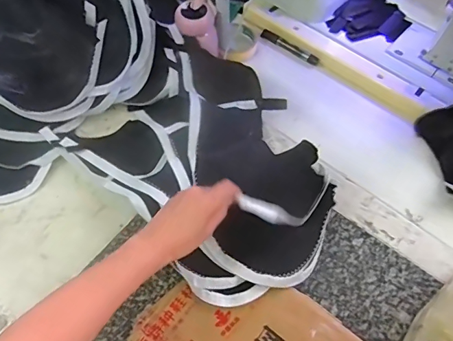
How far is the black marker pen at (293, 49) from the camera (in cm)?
84.9
